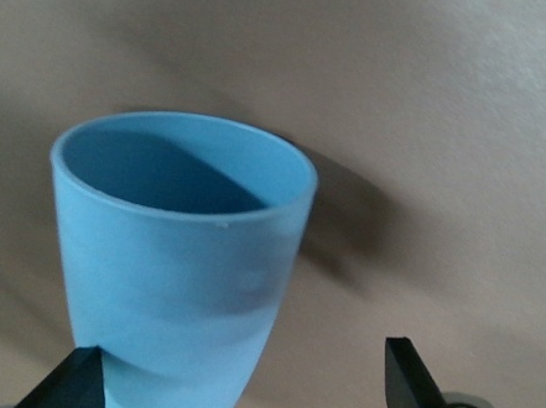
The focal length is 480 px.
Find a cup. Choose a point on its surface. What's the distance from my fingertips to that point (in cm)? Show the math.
Where the fingertips would meet: at (245, 346), depth ≈ 16.4 cm
Cup: at (201, 293), depth ≈ 13.2 cm
Forward = object depth - fingertip depth = 13.2 - 16.4 = -3.2 cm
Right of the fingertips ≈ -1.0 cm
Down from the fingertips ≈ -2.6 cm
Straight-line distance = √(forward² + right² + down²) = √((-3.2)² + (-1.0)² + (-2.6)²) = 4.2 cm
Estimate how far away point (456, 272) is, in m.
0.172
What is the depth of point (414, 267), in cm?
17.5
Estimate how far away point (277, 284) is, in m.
0.149
